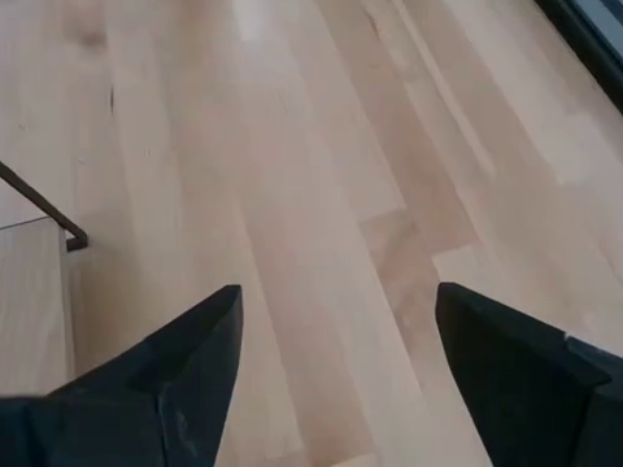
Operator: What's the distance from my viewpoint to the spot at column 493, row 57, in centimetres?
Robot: 44.5
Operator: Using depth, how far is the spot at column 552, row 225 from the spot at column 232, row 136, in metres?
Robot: 0.299
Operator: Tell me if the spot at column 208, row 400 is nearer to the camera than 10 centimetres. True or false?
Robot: True.
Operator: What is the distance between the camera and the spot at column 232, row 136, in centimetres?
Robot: 40.1
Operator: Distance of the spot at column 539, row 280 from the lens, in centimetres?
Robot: 34.5
